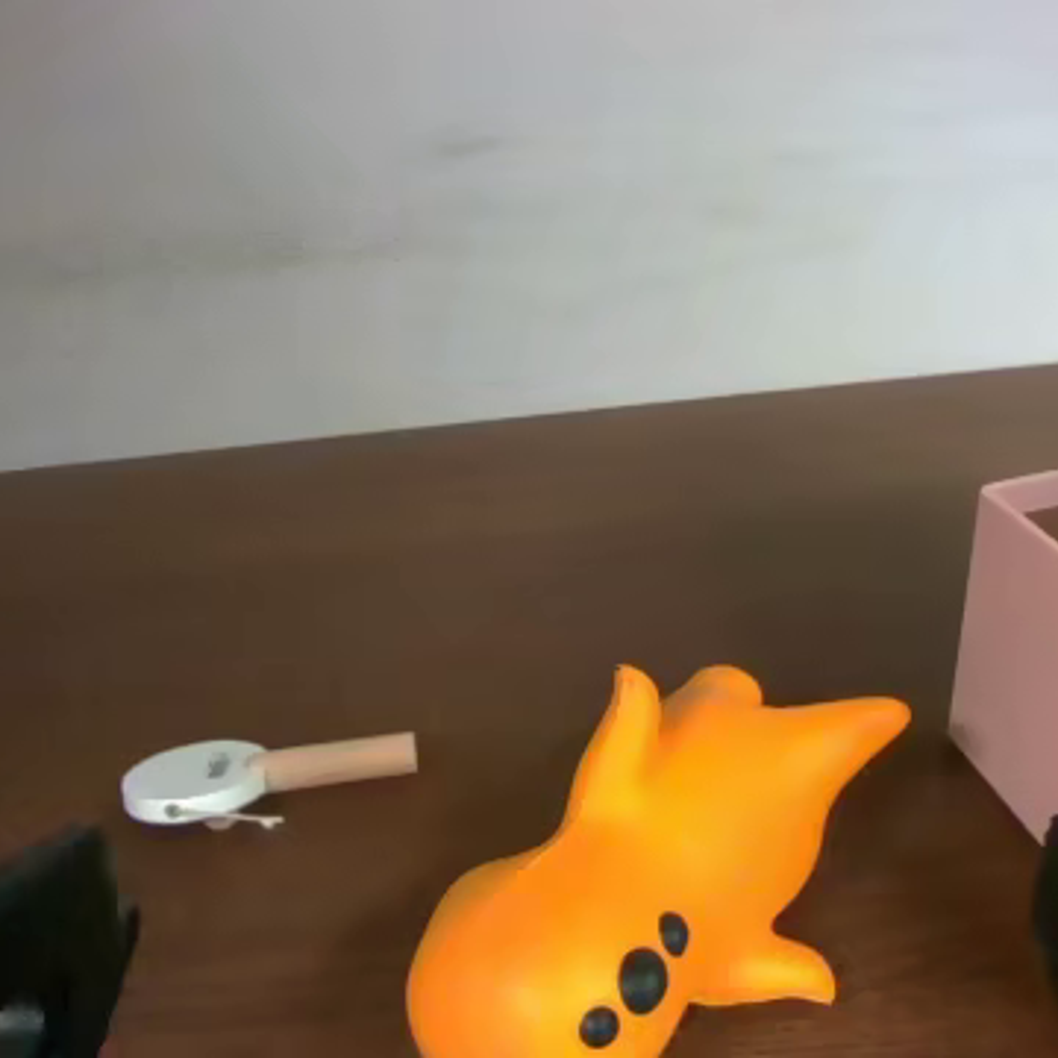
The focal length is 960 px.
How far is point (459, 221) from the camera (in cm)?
56.0
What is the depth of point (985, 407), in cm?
56.9
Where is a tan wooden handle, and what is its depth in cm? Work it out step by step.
Location: (362, 759)
Edge pixels: (263, 772), (415, 752)
Size in pixels = sqrt((415 - 263)^2 + (772 - 752)^2) = 153 px
True size: about 5.3 cm
Distance from the camera = focal length * true size / size in pixels = 960 * 5.3 / 153 = 33.3 cm
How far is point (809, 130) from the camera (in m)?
0.544
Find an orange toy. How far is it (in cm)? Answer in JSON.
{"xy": [598, 930], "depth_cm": 21.3}
